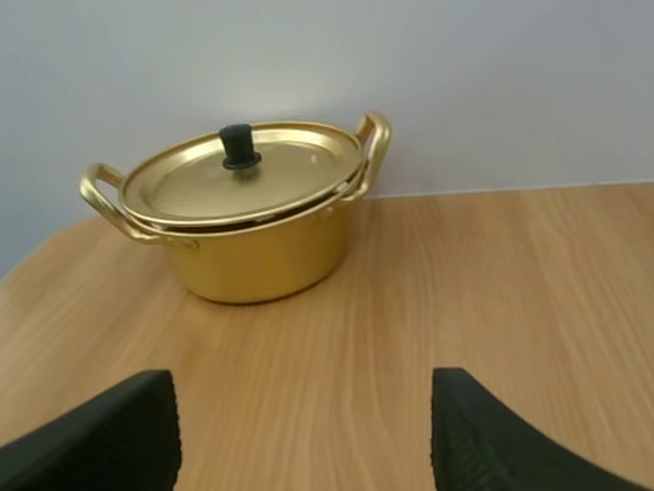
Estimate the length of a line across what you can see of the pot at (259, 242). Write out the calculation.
Actual span ≈ 12.1 cm
Edges: (232, 125), (248, 303)
Span in pixels = √((248 − 232)² + (303 − 125)²) = 179 px
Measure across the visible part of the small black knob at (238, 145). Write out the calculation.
Actual span ≈ 3.1 cm
Edges: (234, 124), (243, 169)
Span in pixels = √((243 − 234)² + (169 − 124)²) = 46 px
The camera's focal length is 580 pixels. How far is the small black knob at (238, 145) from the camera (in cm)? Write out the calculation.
Distance from the camera = focal length × actual span ÷ span in pixels = 580 × 3.1 ÷ 46 = 39.1 cm
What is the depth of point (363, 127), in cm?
42.0
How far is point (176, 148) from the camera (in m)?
0.436
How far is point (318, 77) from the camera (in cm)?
45.3
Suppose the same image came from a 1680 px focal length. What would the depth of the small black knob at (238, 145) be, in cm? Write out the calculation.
Distance from the camera = focal length × actual span ÷ span in pixels = 1680 × 3.1 ÷ 46 = 113.2 cm
